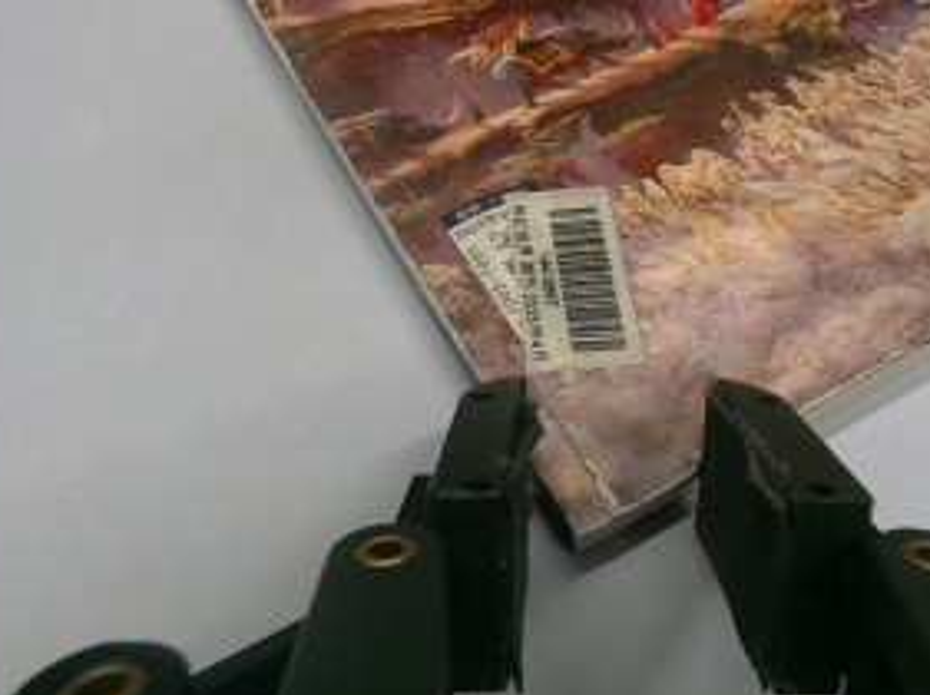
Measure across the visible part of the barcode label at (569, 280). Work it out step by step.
Physical size ≈ 1.8 cm
Endpoints: (522, 285), (624, 275)
Apparent size = √((624 − 522)² + (285 − 275)²) = 102 px
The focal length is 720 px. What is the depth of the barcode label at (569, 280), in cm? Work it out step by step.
Distance from the camera = focal length × physical size ÷ apparent size = 720 × 1.8 ÷ 102 = 12.7 cm
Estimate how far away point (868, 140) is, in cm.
14.7
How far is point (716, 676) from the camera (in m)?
0.099
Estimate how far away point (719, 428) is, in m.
0.088
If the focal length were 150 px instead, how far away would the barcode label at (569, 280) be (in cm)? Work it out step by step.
Distance from the camera = focal length × physical size ÷ apparent size = 150 × 1.8 ÷ 102 = 2.6 cm
